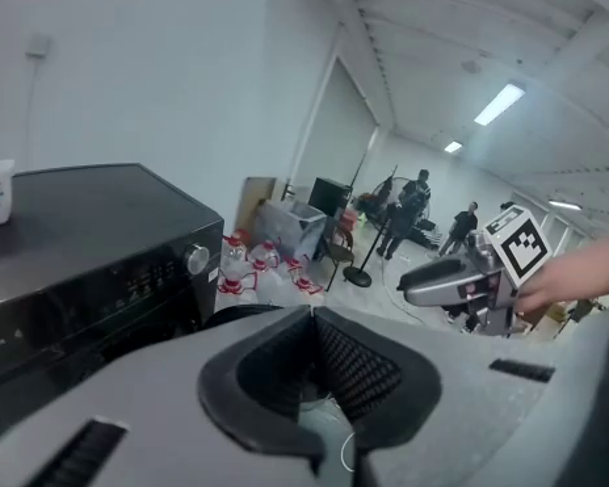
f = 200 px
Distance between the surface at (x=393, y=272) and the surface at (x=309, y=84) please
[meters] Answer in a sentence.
The surface at (x=393, y=272) and the surface at (x=309, y=84) sit about 3.07 meters from each other.
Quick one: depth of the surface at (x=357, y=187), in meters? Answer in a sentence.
Seen from the camera, the surface at (x=357, y=187) lies at a depth of 5.70 meters.
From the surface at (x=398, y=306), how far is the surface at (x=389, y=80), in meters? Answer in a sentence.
distance from the surface at (x=398, y=306) to the surface at (x=389, y=80) is roughly 3.64 meters
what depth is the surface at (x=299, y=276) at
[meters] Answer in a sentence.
In this image, the depth of the surface at (x=299, y=276) is roughly 1.14 meters.
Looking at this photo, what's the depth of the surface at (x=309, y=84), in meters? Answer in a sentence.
The surface at (x=309, y=84) sits 1.48 meters from the camera.
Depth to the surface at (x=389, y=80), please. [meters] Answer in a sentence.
From the lens, the surface at (x=389, y=80) is about 2.54 meters away.
